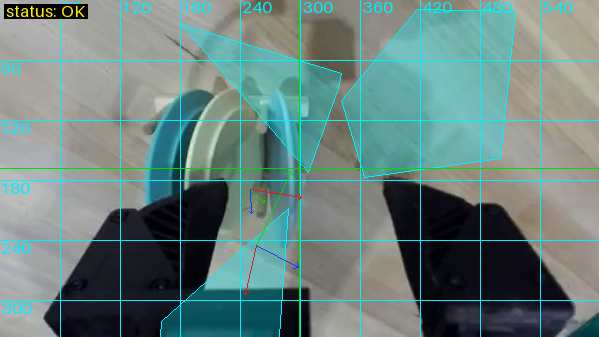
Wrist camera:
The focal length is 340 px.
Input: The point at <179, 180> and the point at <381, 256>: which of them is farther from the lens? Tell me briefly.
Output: The point at <381, 256> is deeper.
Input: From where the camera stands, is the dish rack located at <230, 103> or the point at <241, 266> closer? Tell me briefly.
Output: The dish rack located at <230, 103> is nearer the lens.
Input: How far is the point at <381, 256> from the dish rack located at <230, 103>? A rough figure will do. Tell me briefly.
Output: roughly 24 cm
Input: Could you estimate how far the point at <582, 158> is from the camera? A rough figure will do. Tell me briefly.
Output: Somewhere near 34 cm.
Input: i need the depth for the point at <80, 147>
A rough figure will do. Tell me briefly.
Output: I'd say 30 cm.
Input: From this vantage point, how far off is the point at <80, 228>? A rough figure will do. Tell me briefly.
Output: The point at <80, 228> sits about 34 cm away.
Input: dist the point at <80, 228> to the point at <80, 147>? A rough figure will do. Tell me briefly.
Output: Straight line: 9 cm.
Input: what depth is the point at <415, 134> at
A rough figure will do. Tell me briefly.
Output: Roughly 32 cm from the viewpoint.
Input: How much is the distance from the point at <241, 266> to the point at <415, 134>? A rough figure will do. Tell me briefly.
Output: About 22 cm apart.
